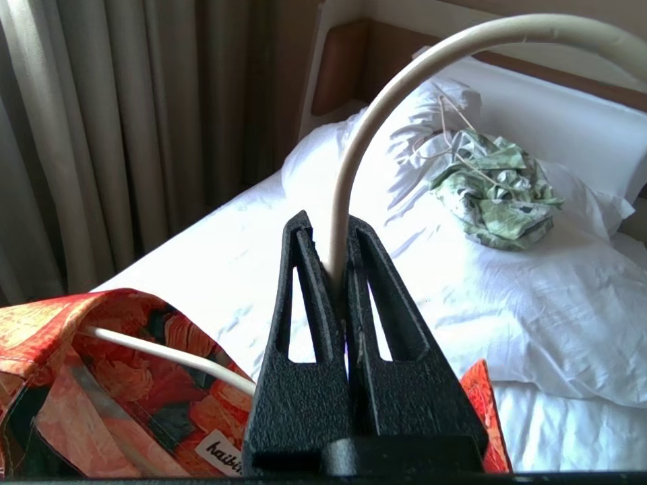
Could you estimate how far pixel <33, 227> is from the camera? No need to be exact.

The estimated depth of pixel <33, 227> from the camera is 1.6 metres.

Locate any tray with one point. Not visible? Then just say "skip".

skip

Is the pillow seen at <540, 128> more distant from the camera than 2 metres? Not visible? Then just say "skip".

no

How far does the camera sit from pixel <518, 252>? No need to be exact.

Seen from the camera, pixel <518, 252> lies at a depth of 0.9 metres.

